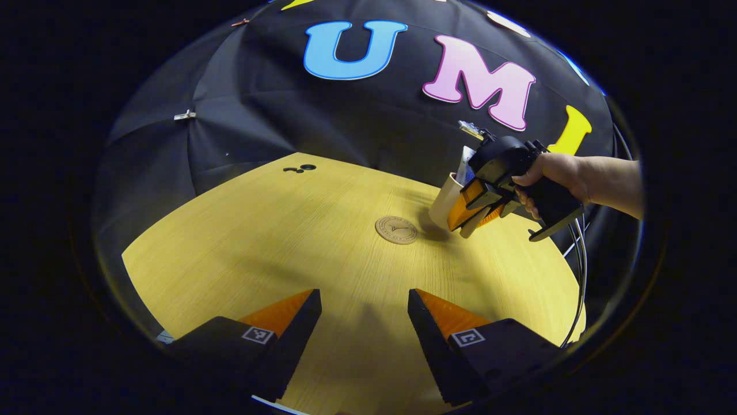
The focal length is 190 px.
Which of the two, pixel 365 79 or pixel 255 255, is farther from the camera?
pixel 365 79

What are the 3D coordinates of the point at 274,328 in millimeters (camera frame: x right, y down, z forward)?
(-54, 78, 78)

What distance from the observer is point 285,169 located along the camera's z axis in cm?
50.2

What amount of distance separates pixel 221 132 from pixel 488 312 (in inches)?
36.85

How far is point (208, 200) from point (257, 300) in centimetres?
30.1

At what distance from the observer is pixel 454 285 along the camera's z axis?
0.794 ft

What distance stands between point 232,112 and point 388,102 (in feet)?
1.88

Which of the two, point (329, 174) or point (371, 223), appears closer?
point (371, 223)

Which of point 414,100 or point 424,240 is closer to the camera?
point 424,240

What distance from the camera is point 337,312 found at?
18.2cm

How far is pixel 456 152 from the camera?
51.0cm

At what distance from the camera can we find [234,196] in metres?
0.34

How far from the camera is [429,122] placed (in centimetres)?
47.0

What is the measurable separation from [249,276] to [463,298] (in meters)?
0.30

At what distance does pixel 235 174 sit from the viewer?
22.86 inches

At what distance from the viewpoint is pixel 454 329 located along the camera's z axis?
0.08 metres

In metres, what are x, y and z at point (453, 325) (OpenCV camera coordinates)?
(0.054, 0.079, 0.085)

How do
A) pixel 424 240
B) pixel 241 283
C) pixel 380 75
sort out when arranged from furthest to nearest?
pixel 380 75, pixel 424 240, pixel 241 283

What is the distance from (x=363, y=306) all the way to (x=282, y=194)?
319 millimetres

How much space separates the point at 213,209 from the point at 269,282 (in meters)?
0.24

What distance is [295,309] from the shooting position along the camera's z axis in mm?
106

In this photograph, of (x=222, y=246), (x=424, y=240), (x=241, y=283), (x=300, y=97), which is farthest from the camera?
(x=300, y=97)

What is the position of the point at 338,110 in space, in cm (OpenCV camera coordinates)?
(-9.1, -36.7, 50.5)
